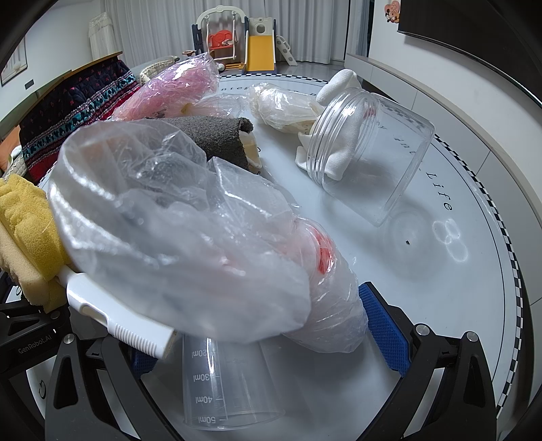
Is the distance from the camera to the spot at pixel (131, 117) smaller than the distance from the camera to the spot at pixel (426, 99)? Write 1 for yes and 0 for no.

1

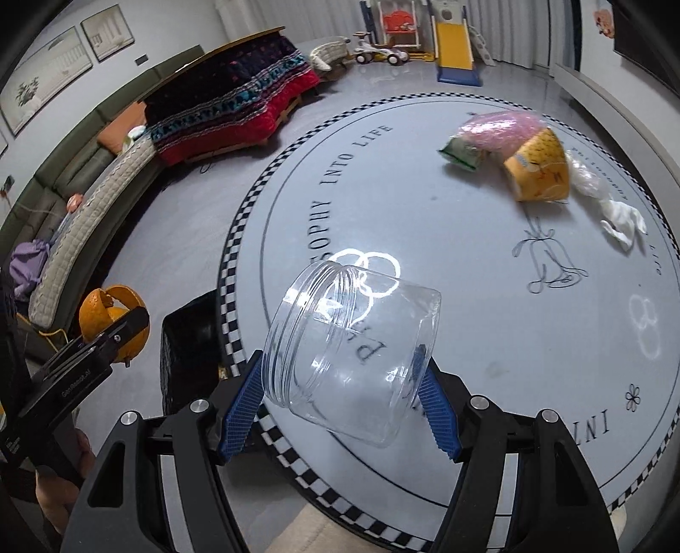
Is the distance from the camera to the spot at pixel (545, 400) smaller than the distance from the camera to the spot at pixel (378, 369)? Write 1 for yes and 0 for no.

0

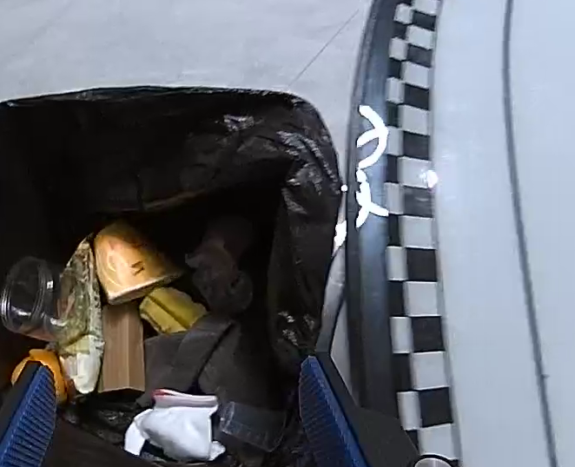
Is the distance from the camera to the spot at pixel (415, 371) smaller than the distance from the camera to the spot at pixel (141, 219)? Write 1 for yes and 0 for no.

1

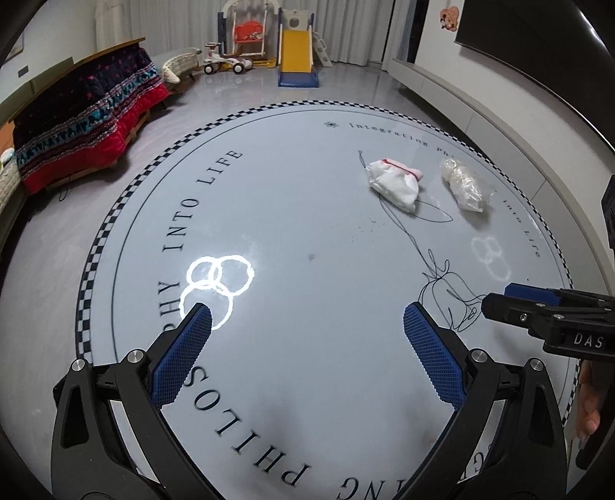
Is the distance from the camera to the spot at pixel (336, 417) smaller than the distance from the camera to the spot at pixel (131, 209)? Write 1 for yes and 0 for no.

1

